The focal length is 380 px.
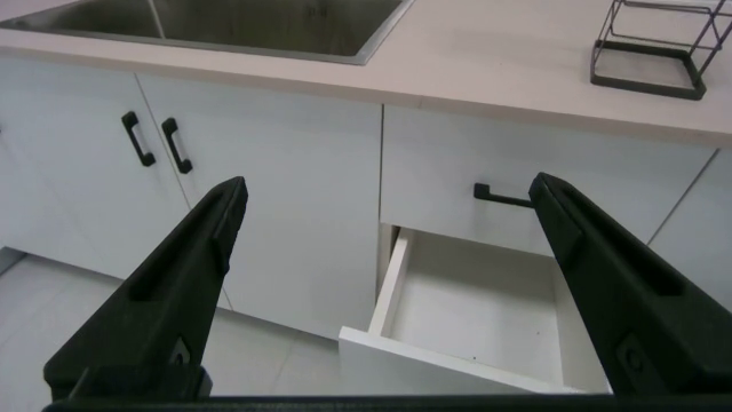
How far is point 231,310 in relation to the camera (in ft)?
3.455

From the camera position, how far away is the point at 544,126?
44.4 cm

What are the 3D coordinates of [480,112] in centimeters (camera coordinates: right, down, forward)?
(13.9, -11.8, 43.9)

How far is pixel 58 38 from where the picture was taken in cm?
61.8

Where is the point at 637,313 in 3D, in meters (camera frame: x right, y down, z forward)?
(0.059, 0.021, 0.081)

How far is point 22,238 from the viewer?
1045 mm

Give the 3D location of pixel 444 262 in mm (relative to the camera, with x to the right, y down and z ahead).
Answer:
(168, 99, 772)

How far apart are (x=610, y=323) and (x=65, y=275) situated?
4.716ft

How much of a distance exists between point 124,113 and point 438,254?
627mm

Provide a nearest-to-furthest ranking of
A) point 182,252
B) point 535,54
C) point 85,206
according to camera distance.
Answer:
point 182,252
point 535,54
point 85,206

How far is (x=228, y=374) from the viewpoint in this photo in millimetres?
948

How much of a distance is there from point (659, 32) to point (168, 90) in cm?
81.8

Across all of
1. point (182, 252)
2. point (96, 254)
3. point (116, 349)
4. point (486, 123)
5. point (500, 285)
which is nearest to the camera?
point (116, 349)

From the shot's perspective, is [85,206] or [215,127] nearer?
[215,127]

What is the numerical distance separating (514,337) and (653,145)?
0.382 m

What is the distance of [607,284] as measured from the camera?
9.3cm

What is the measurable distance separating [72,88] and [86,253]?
0.540 meters

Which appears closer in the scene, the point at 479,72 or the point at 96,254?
the point at 479,72

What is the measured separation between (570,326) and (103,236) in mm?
1013

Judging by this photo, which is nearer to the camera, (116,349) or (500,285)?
(116,349)

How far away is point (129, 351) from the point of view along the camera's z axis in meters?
0.068

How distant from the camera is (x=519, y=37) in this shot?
61.9 cm

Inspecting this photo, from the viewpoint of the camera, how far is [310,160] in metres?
0.578
